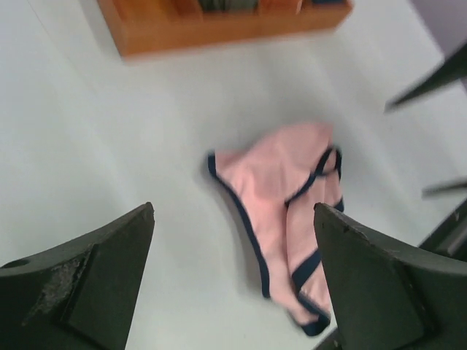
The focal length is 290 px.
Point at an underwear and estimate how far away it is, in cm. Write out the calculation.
Position in the image: (274, 181)
Edges: (266, 136), (330, 312)
Apparent size = √((330 − 266)² + (312 − 136)²) = 187 px
Physical size ≈ 21.0 cm
Distance from the camera = focal length × physical size / apparent size = 290 × 21.0 / 187 = 32.6 cm
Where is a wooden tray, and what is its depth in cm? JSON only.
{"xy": [144, 25], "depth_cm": 28.6}
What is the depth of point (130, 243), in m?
0.118
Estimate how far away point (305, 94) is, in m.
0.389
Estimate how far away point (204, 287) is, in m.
0.273
